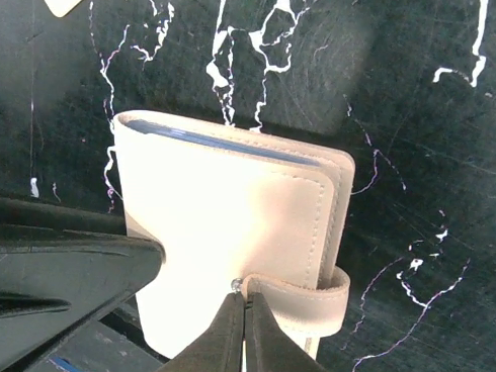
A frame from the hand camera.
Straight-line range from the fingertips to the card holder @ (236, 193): four centimetres.
